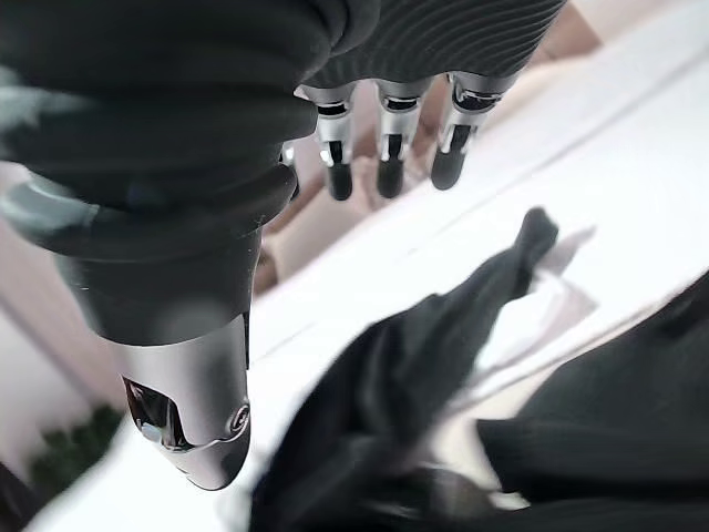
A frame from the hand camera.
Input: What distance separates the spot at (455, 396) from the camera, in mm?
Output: 263 millimetres.
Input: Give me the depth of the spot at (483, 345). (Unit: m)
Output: 0.280 metres.
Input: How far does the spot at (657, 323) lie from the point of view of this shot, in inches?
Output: 8.5 inches.
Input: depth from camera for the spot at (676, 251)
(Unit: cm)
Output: 25.5 centimetres.
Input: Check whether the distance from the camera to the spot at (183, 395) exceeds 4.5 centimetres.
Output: Yes.
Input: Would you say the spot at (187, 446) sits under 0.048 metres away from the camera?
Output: No.
